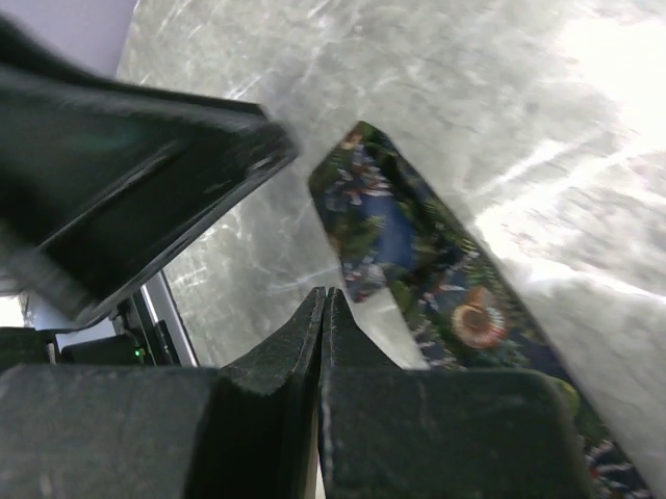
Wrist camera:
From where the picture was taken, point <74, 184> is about 0.12 metres away.
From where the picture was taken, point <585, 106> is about 0.14 metres away.
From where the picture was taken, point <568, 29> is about 0.14 metres away.
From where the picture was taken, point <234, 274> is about 0.29 metres away.
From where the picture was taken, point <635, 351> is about 0.13 metres away.
